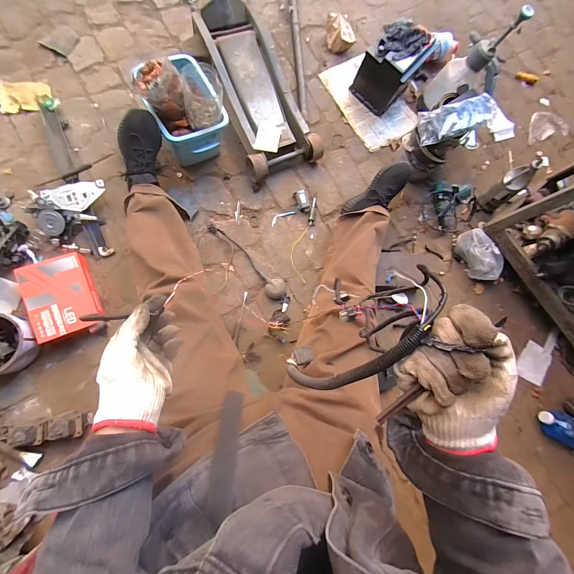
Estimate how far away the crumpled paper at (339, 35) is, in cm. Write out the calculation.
Edge pixels: (339, 12), (339, 54)
True size ≈ 15.4 cm
Size in the image = 54 − 12 = 42 px
Focal length ≈ 290 px
Distance from the camera = focal length × true size / size in the image = 290 × 15.4 / 42 = 106.3 cm
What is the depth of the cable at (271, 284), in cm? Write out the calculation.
Edge pixels: (207, 229), (287, 295)
True size ≈ 32.6 cm
Size in the image = √((287 − 207)² + (295 − 229)²) = 104 px
Distance from the camera = focal length × true size / size in the image = 290 × 32.6 / 104 = 90.9 cm
